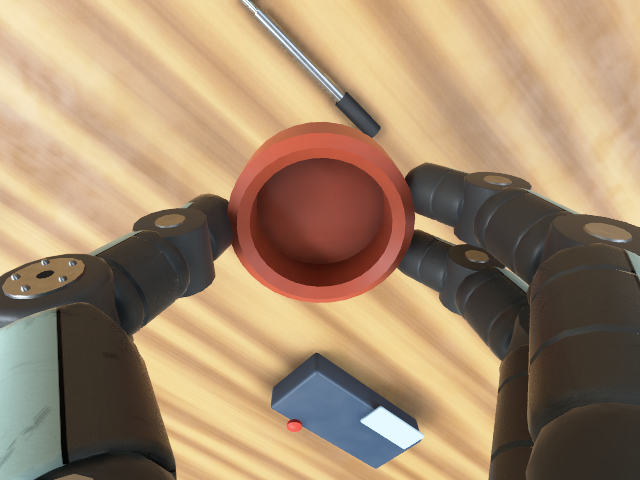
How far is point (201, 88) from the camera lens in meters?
0.25

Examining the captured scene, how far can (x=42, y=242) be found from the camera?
0.996 ft

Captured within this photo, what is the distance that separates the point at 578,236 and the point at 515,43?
218 mm

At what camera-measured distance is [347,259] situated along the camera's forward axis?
0.568ft

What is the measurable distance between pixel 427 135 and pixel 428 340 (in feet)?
0.67

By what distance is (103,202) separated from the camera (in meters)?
0.29

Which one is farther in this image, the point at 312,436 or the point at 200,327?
the point at 312,436

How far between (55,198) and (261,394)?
0.896 feet

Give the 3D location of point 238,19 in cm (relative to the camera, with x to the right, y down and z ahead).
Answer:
(-5.3, -14.4, 23.2)

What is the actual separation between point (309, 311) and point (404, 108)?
197 millimetres

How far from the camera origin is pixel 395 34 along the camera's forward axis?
23.8 cm

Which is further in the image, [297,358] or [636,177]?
[297,358]

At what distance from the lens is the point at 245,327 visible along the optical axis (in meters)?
0.35

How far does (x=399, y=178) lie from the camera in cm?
13.4

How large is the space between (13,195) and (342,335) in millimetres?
306

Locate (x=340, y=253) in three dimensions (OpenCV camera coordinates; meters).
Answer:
(0.010, 0.007, 0.172)

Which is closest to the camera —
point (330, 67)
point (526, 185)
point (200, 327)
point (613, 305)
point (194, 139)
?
point (613, 305)

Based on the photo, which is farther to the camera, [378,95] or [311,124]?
[378,95]

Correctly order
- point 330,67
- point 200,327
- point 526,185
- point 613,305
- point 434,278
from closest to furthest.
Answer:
point 613,305 → point 526,185 → point 434,278 → point 330,67 → point 200,327

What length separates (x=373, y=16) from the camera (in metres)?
0.23

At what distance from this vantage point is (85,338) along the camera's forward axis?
71 mm

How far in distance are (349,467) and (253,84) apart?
458 mm

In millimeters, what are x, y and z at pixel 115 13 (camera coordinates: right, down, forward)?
(-132, -146, 230)
